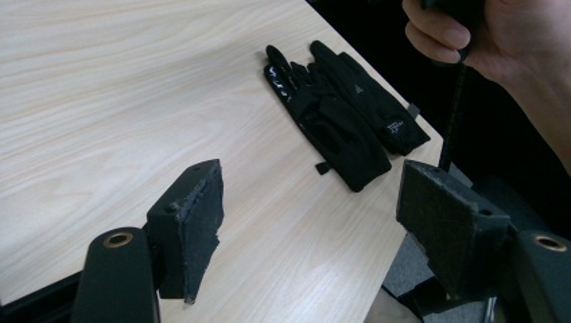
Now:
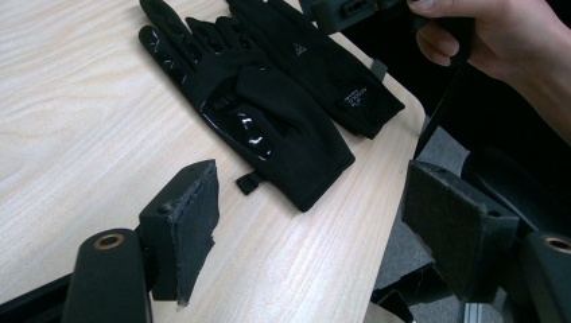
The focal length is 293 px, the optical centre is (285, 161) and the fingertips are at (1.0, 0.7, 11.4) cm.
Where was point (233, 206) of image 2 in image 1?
[312, 180]
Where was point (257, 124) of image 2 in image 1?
[330, 133]
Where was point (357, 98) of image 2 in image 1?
[396, 128]
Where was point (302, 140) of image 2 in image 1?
[357, 147]
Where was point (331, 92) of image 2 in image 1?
[379, 121]
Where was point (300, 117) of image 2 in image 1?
[357, 133]
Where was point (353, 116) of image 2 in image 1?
[392, 139]
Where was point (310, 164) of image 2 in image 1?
[361, 163]
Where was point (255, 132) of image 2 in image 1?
[328, 138]
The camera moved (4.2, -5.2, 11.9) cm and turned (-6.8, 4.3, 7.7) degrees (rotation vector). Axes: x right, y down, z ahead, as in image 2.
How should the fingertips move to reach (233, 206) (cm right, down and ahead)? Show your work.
Match in image 1: (312, 180)
Lens distortion: small
Corrected for the turn = (312, 180) rotated by (6.8, -4.3, -7.7) degrees = (290, 143)
Parallax in y = 143 - 206 = -63 px
Pixels from centre = 143 - 161 = -18 px
Depth = (focal length · move down - pixels from centre · move ahead) / parallax = (293 · (-5.2) - (-18) · 11.9) / (-63) = (-1523.6 - (-214.2)) / (-63) = -1309.4 / (-63) = 20.8 cm
Right of the camera = (x - centre x) · depth / focal length = (233 - 285) · 20.8 / 293 = -3.7 cm
Down from the camera = (y - centre y) · depth / focal length = (206 - 161) · 20.8 / 293 = 3.2 cm
Offset = (right, down, depth) - fingertips = (-3.7, 3.2, 20.8) - (1.0, 0.7, 11.4) = (-4.7, 2.5, 9.4) cm
Between the fingers? no
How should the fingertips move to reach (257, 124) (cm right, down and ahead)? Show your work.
Match in image 1: (330, 133)
Lens distortion: small
Corrected for the turn = (330, 133) rotated by (6.8, -4.3, -7.7) degrees = (302, 93)
Parallax in x = 302 - 257 = 45 px
Pixels from centre = 302 - 285 = 17 px
Depth = (focal length · move right - pixels from centre · move ahead) / parallax = (293 · 4.2 - 17 · 11.9) / 45 = (1230.6 - 202.3) / 45 = 1028.3 / 45 = 22.9 cm
Right of the camera = (x - centre x) · depth / focal length = (257 - 285) · 22.9 / 293 = -2.2 cm
Down from the camera = (y - centre y) · depth / focal length = (124 - 161) · 22.9 / 293 = -2.9 cm
Offset = (right, down, depth) - fingertips = (-2.2, -2.9, 22.9) - (1.0, 0.7, 11.4) = (-3.2, -3.6, 11.5) cm
Between the fingers? no
